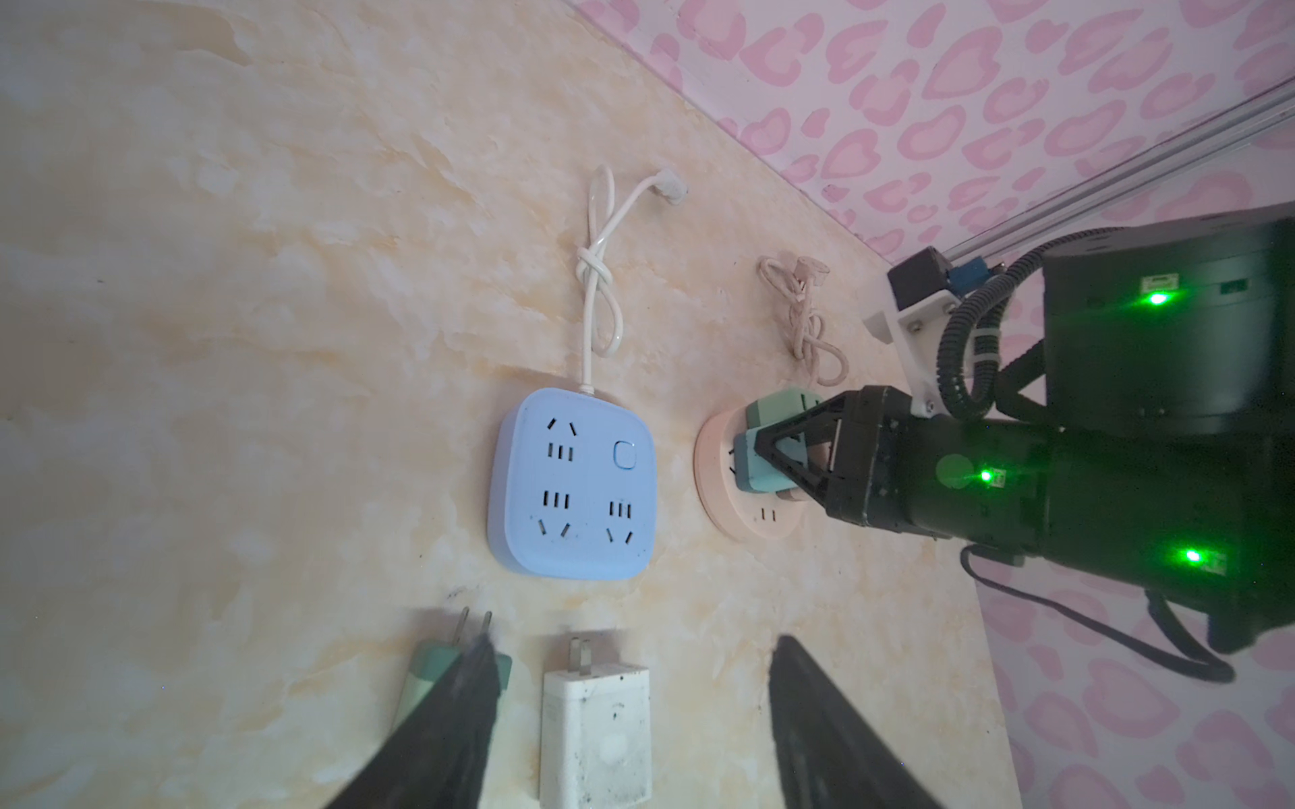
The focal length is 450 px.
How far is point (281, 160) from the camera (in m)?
0.238
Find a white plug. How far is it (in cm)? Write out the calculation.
Location: (595, 714)
Opposite edges: (541, 724), (649, 724)
Apparent span = 649 - 541 = 108 px
Real span: about 5.7 cm
Distance from the camera = focal length * real span / apparent span = 450 * 5.7 / 108 = 23.8 cm
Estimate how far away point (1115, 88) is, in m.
0.509
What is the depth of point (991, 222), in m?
0.688
